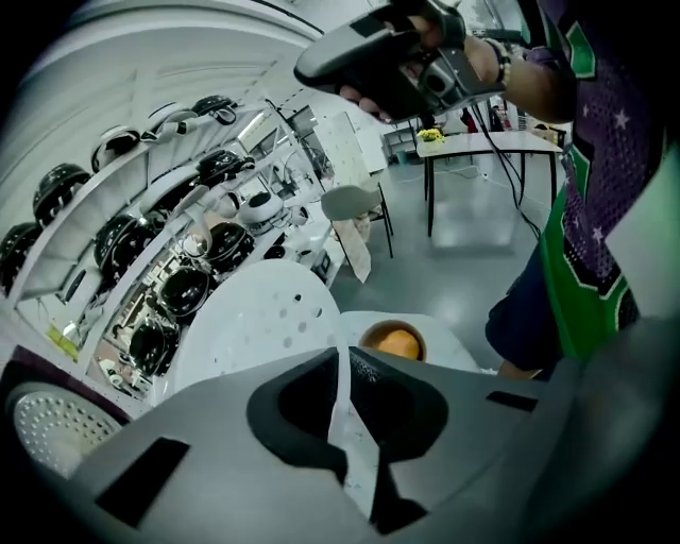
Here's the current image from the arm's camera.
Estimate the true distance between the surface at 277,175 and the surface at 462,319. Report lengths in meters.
6.186 meters
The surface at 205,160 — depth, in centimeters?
65.2 centimeters
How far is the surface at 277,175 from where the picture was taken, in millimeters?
4922 millimeters
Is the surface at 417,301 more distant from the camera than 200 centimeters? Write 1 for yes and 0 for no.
0
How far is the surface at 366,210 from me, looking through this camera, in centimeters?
111.2 centimeters
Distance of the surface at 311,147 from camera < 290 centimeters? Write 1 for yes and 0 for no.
0
